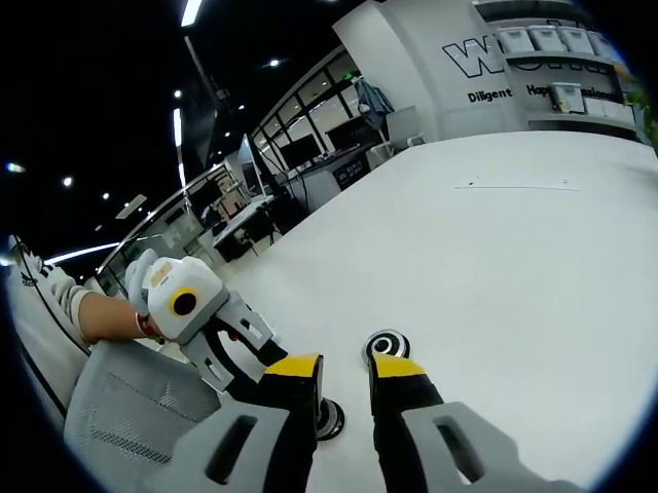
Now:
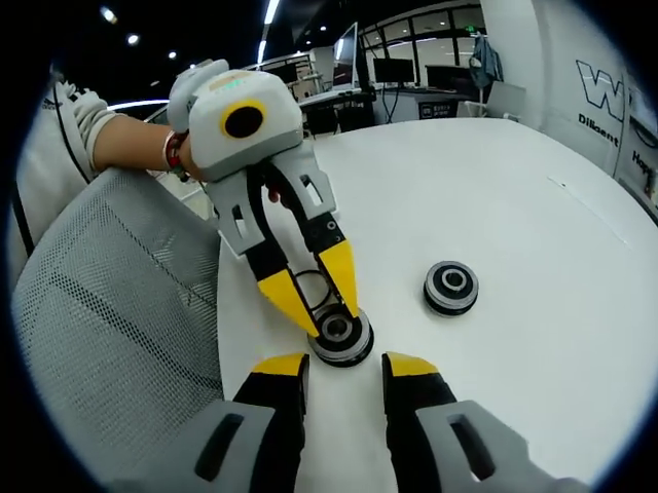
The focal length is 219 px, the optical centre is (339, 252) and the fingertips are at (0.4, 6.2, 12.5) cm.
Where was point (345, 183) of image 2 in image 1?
[286, 298]
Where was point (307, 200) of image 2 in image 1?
[252, 337]
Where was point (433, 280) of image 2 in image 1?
[367, 352]
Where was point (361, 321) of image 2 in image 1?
[327, 404]
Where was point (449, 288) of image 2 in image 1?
[379, 353]
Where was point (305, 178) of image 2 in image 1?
[243, 321]
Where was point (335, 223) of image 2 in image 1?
[277, 345]
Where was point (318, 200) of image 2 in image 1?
[259, 334]
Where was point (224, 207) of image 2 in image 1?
[198, 361]
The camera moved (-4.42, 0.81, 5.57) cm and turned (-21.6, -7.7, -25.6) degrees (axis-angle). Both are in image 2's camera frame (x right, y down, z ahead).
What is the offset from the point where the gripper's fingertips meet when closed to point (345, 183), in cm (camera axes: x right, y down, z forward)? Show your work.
In image 1: (286, 298)
Lens distortion: too large to triangulate
Depth ≈ 30.7 cm
Right of the camera ≈ 0.9 cm
Down from the camera ≈ -10.1 cm
Offset = (right, down, depth) - fingertips = (0.9, -10.1, 30.7) - (0.4, 6.2, 12.5) = (0.5, -16.3, 18.2) cm
Is that point where the fingertips would close? no
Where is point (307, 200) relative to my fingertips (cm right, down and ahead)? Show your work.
In image 1: (252, 337)
Lens distortion: too large to triangulate
Depth ≈ 13.8 cm
Right of the camera = (x - centre x) · depth / focal length = (307 - 339) · 13.8 / 219 = -2.0 cm
Down from the camera = (y - centre y) · depth / focal length = (200 - 252) · 13.8 / 219 = -3.3 cm
Offset = (right, down, depth) - fingertips = (-2.0, -3.3, 13.8) - (0.4, 6.2, 12.5) = (-2.4, -9.5, 1.3) cm
Is that point where the fingertips would close? no
